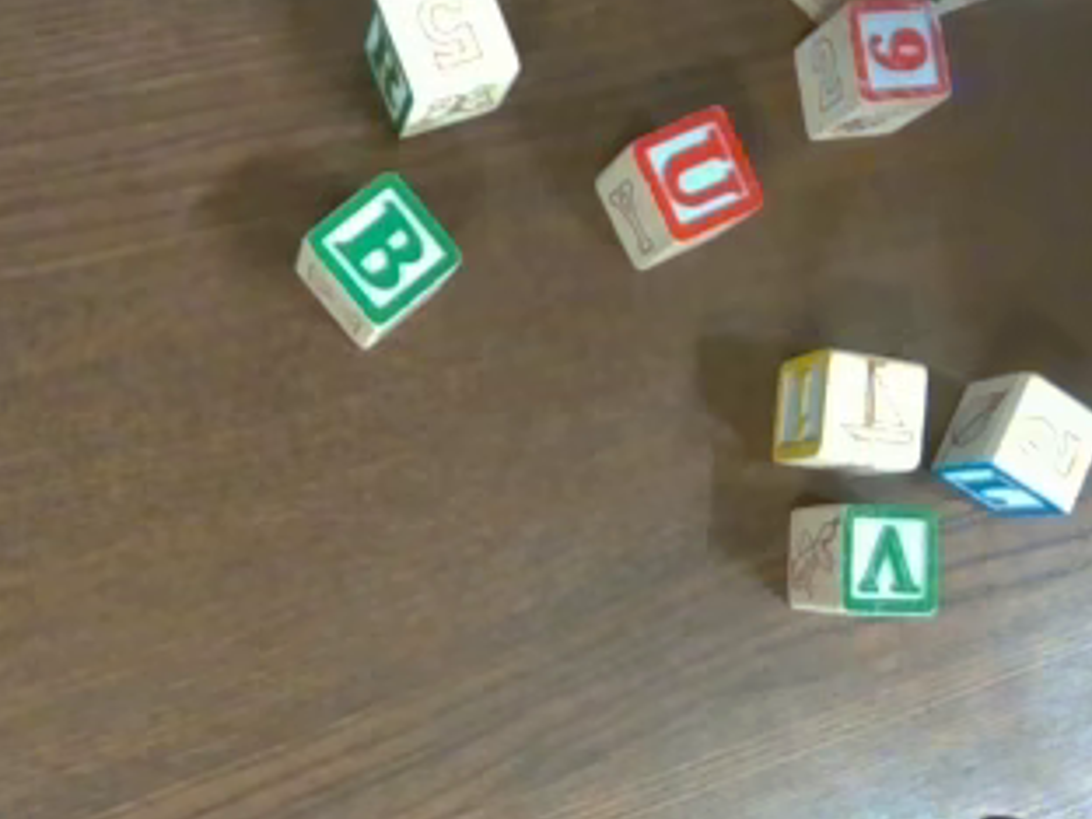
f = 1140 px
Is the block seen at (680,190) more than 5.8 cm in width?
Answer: No.
